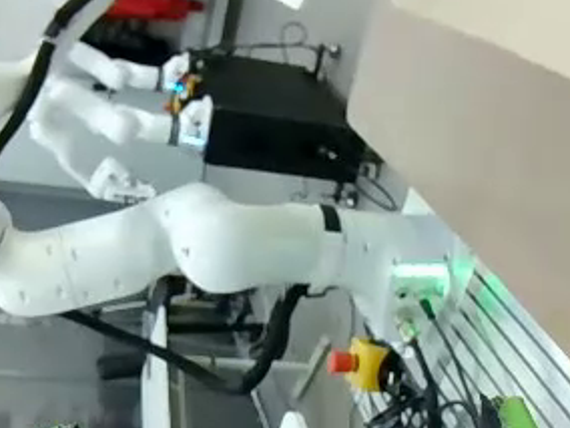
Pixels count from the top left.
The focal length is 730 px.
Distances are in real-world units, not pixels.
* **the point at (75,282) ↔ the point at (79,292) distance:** 0.6 in
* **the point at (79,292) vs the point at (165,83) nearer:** the point at (79,292)
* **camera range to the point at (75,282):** 34.6 in
